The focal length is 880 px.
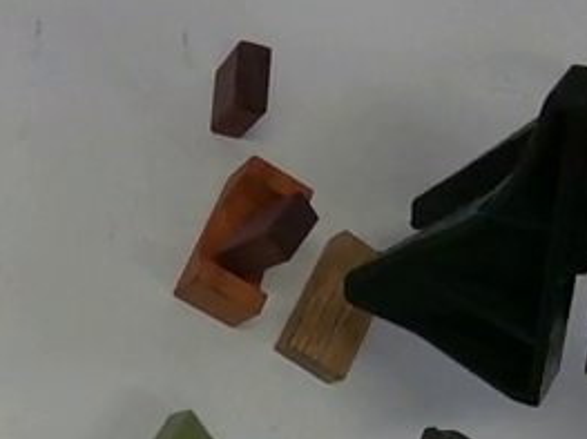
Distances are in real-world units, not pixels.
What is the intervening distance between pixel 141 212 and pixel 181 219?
0.057 feet

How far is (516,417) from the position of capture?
1.353ft

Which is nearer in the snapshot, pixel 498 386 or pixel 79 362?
pixel 498 386

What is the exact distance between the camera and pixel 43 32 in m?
0.367

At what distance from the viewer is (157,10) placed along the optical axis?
393 millimetres

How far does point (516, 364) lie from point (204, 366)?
0.131m

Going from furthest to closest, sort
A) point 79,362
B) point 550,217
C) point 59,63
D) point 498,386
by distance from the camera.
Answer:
point 59,63, point 79,362, point 498,386, point 550,217

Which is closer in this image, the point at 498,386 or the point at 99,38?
the point at 498,386

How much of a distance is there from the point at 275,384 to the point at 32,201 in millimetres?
125

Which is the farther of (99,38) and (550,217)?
(99,38)

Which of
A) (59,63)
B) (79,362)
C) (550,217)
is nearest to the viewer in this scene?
(550,217)

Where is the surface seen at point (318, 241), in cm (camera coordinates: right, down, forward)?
(1.0, 1.1, 39.4)

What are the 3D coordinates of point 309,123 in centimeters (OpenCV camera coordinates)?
(0.6, -4.2, 40.9)

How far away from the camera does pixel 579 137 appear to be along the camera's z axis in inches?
8.99

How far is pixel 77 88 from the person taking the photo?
1.202 feet

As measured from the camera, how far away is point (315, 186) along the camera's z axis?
0.402 m

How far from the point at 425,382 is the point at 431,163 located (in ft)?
0.346

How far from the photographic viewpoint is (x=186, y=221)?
37.0 centimetres

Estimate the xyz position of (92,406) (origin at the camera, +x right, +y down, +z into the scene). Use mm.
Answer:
(-78, 73, 331)

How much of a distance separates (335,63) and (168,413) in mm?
183

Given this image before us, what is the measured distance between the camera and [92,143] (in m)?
0.362

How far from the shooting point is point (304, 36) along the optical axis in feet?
1.382

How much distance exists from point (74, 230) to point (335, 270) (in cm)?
11.1
